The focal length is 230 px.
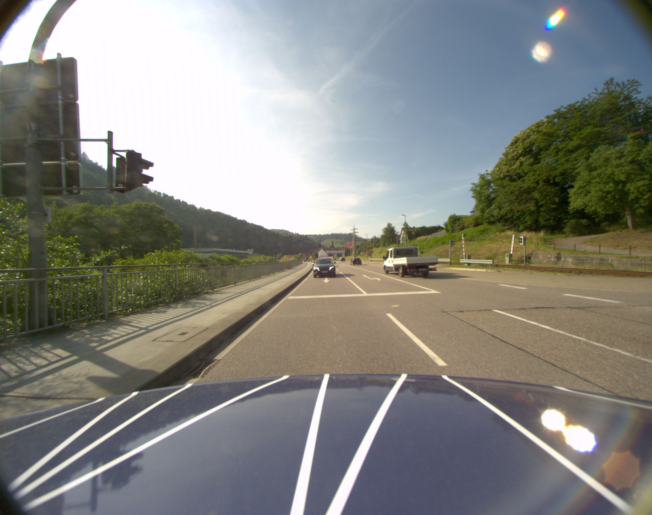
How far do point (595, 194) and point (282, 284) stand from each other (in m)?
29.2

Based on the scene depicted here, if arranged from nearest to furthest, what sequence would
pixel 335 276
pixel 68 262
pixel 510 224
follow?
1. pixel 68 262
2. pixel 335 276
3. pixel 510 224

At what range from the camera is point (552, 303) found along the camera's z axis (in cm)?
707

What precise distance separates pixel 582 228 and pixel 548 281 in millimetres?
26324

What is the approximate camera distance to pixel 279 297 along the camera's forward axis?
30.8 ft

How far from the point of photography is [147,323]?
553 centimetres

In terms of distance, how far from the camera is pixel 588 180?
22.3m

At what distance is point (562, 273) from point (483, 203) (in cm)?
2733

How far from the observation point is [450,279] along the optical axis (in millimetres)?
14783

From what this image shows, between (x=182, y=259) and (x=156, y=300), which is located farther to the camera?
(x=182, y=259)

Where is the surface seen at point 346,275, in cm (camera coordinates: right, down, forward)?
(171, 142, 2052)

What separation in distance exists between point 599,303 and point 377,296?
6666 millimetres

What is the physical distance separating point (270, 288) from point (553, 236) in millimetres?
38814

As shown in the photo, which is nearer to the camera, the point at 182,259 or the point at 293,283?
the point at 293,283

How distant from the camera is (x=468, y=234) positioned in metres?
45.0

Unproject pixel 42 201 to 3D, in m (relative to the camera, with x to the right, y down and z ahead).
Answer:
(-5.32, -1.10, 4.28)

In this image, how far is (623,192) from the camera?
67.5 feet

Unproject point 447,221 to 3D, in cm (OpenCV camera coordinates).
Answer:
(3114, -992, 5947)

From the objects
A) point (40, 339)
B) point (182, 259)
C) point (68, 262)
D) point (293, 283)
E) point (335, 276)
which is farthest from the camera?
point (182, 259)

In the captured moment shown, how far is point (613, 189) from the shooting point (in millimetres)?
20269

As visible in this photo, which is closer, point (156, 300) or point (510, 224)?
point (156, 300)

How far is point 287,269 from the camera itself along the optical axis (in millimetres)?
29920

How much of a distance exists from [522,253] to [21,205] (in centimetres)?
3621
